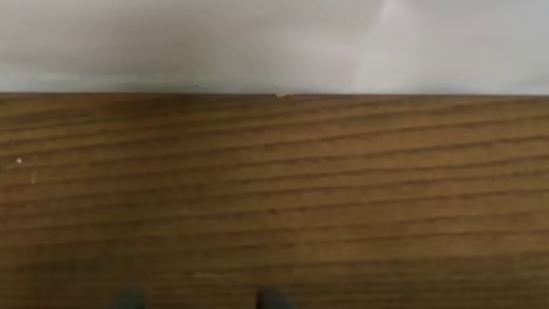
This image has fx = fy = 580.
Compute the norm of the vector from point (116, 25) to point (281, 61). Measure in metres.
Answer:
roughly 0.075 m
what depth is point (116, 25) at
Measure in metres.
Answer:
The camera is 0.232 m from point (116, 25).
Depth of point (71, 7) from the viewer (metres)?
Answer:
Its depth is about 0.222 m.
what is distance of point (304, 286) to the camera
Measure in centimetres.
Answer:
The camera is 22.5 cm from point (304, 286).
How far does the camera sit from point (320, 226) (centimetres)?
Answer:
Approximately 24.0 cm.
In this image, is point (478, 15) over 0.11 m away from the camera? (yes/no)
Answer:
yes
